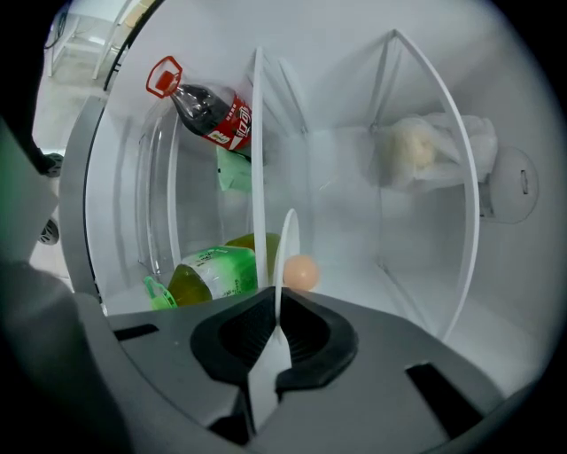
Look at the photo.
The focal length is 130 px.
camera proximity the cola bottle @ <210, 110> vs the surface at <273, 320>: the surface at <273, 320>
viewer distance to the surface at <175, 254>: 7.1in
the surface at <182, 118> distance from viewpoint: 6.1in
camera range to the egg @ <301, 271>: 5.4in
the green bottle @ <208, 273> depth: 5.9in
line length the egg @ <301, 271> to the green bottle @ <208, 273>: 4.5in
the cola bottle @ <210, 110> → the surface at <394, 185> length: 17.2in
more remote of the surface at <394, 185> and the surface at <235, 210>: the surface at <235, 210>
